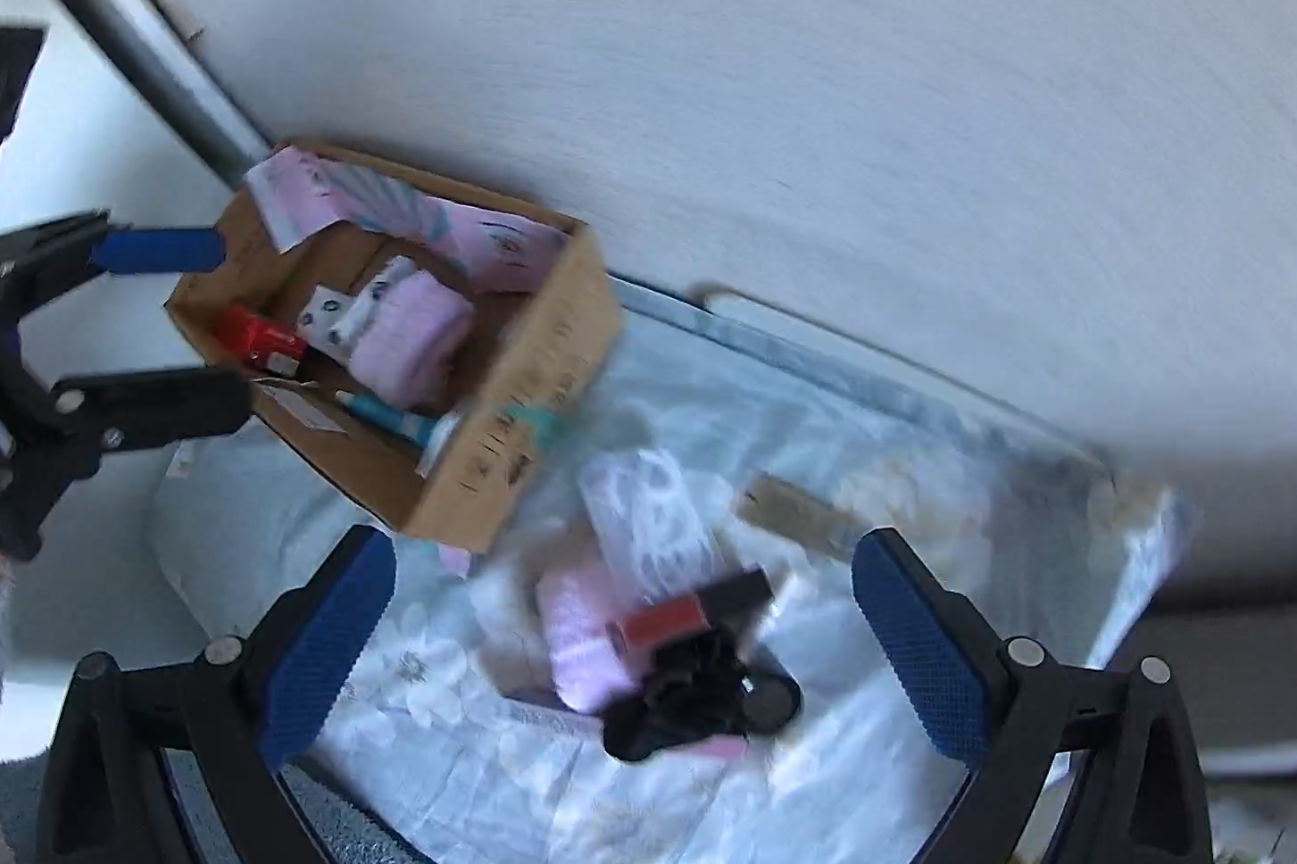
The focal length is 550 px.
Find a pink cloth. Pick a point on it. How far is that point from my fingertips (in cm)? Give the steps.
Where the fingertips would meet: at (624, 522), depth ~ 12.9 cm
Pink cloth: at (404, 350), depth ~ 29.4 cm
Forward = object depth - fingertip depth = 29.4 - 12.9 = 16.5 cm
Right of the fingertips ~ -12.3 cm
Down from the fingertips ~ -4.9 cm
Distance = sqrt(forward**2 + right**2 + down**2) = sqrt(16.5**2 + (-12.3)**2 + (-4.9)**2) = 21.2 cm
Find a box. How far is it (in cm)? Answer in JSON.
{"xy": [528, 358], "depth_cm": 24.7}
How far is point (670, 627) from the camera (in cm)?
22.5
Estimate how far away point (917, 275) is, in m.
0.20
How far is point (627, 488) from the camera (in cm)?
26.4
